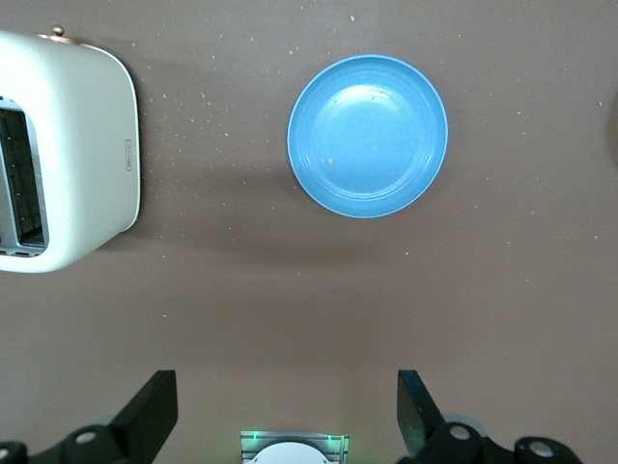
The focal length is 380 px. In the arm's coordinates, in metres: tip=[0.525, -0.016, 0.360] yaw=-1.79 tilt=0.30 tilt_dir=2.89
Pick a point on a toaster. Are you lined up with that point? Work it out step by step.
Toaster: at (70, 130)
Spot straight below the gripper: (306, 183)
Offset right in the picture ~ -0.210 m
Offset up in the picture ~ 0.084 m
Picture right, in the arm's axes = (cos(yaw), sin(yaw)) = (cos(-1.79), sin(-1.79)) = (-0.217, -0.976)
Picture up, in the arm's axes = (-sin(yaw), cos(yaw)) = (0.976, -0.217)
Move = offset right * picture right + offset up * picture up = -0.210 * (-0.217, -0.976) + 0.084 * (0.976, -0.217) = (0.128, 0.187) m
Goal = tip + move = (0.525, -0.016) + (0.128, 0.187) = (0.653, 0.171) m
Length of the move = sqrt(0.128**2 + 0.187**2) = 0.227 m
Lined up (within 0.02 m)? 0.227 >= 0.02, so no
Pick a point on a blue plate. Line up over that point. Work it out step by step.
Blue plate: at (368, 130)
Spot straight below the gripper: (306, 183)
Offset right in the picture ~ 0.080 m
Offset up in the picture ~ 0.064 m
Picture right, in the arm's axes = (cos(yaw), sin(yaw)) = (cos(-1.79), sin(-1.79)) = (-0.217, -0.976)
Picture up, in the arm's axes = (-sin(yaw), cos(yaw)) = (0.976, -0.217)
Move = offset right * picture right + offset up * picture up = 0.080 * (-0.217, -0.976) + 0.064 * (0.976, -0.217) = (0.045, -0.092) m
Goal = tip + move = (0.525, -0.016) + (0.045, -0.092) = (0.570, -0.108) m
Length of the move = sqrt(0.045**2 + (-0.092)**2) = 0.102 m
Lined up before the move (within 0.02 m)? 0.102 >= 0.02, so no
